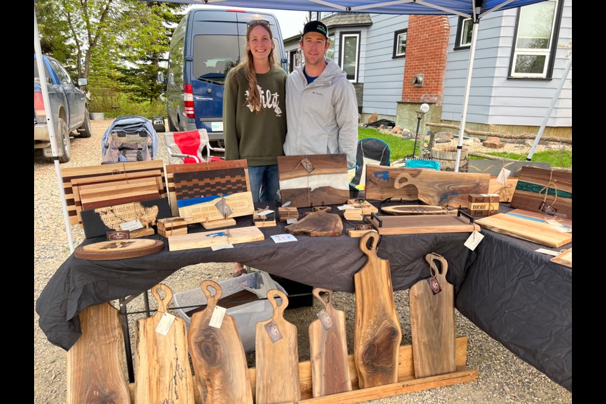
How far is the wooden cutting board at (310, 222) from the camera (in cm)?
186.6
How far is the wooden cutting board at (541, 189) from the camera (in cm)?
201.2
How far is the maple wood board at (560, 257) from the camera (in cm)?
150.8
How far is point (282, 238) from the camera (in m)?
1.771
